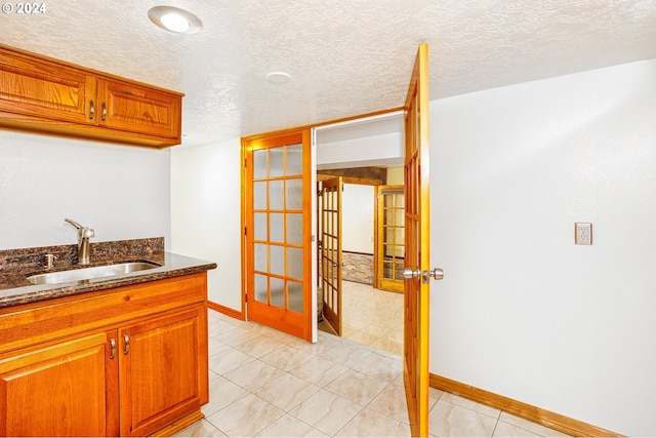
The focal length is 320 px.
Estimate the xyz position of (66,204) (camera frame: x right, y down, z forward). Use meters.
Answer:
(-1.66, -0.09, 2.02)

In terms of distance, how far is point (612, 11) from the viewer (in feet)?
4.11

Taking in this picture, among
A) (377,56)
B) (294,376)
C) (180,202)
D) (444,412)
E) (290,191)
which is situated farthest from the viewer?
(180,202)

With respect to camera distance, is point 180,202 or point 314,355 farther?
point 180,202

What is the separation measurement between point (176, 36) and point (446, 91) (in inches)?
63.8

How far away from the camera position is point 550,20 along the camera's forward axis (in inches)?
51.8

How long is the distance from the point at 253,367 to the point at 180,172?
2.86m

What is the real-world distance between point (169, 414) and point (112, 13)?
77.7 inches

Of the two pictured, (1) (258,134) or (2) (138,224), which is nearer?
(2) (138,224)

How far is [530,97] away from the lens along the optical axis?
1.94 m

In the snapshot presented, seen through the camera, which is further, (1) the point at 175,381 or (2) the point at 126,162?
(2) the point at 126,162

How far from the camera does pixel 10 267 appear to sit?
1.79m

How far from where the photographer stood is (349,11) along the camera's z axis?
1.26m

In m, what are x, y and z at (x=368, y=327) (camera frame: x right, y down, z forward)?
(0.47, 1.26, 3.70)

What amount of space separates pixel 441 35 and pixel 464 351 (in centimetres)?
194

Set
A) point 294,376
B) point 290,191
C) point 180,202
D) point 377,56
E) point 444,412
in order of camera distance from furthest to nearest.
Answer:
point 180,202 → point 290,191 → point 294,376 → point 444,412 → point 377,56

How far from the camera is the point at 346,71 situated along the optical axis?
1814 millimetres

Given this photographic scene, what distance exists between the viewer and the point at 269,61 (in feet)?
5.52

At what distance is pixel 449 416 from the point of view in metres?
1.99

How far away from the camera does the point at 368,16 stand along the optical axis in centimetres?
130

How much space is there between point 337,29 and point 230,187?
2.64m

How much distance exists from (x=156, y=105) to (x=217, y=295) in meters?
2.53

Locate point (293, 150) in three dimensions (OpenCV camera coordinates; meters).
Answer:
(-0.34, -0.68, 3.17)
